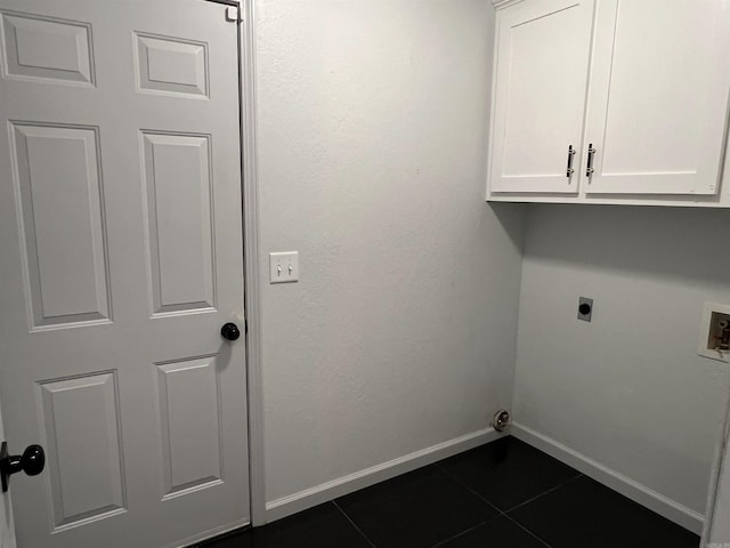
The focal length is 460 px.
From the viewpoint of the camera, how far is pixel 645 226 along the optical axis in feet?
6.41

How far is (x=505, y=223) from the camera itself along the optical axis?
2375 millimetres

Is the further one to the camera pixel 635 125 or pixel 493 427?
pixel 493 427

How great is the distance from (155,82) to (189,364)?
954mm

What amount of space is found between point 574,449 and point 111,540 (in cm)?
206

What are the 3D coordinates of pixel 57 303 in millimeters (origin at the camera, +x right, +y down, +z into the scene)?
(-946, 89, 1426)

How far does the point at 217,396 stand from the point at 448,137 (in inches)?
58.1

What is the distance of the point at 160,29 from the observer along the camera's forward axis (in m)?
1.44

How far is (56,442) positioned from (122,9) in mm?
1357

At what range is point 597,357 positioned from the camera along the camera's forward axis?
218 cm

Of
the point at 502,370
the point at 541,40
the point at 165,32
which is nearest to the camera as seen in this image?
the point at 165,32

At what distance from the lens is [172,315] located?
161 centimetres

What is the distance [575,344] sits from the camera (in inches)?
89.3

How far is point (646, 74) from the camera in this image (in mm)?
1616

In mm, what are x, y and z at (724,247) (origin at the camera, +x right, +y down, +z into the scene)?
(1339, -100, 1725)

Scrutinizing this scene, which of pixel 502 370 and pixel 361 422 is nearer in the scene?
pixel 361 422

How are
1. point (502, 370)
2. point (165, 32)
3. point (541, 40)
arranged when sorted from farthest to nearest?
point (502, 370) > point (541, 40) > point (165, 32)

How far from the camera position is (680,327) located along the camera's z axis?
187 centimetres

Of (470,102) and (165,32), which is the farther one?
(470,102)

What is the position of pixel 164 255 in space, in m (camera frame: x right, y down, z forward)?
(-0.68, -0.06, 1.57)

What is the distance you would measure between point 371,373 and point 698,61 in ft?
5.42

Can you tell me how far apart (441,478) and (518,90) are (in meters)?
1.84

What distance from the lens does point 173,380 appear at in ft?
5.41
